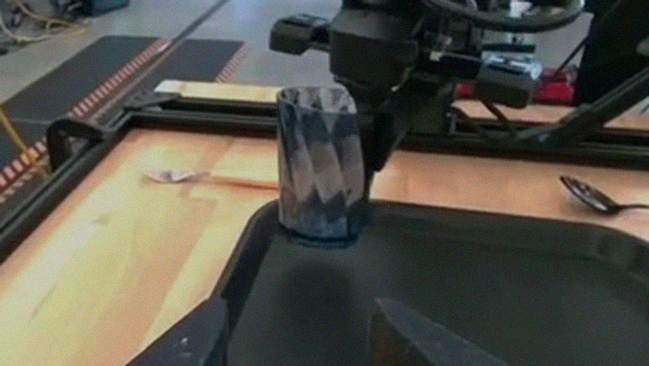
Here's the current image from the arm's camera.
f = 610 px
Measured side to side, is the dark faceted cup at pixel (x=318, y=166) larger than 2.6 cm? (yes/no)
Yes
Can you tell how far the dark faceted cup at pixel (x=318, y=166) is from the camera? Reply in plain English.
The z-distance from the camera to the dark faceted cup at pixel (x=318, y=166) is 45.8 cm.
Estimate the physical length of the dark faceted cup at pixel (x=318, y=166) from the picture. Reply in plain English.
The true length of the dark faceted cup at pixel (x=318, y=166), not its pixel size, is 12.4 cm.
